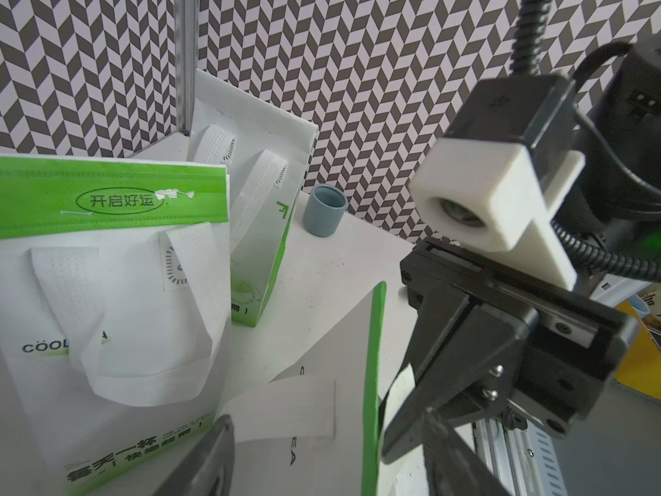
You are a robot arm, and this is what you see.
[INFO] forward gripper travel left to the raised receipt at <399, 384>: 2.7 cm.
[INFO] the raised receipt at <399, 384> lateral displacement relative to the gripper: Right: 3.6 cm.
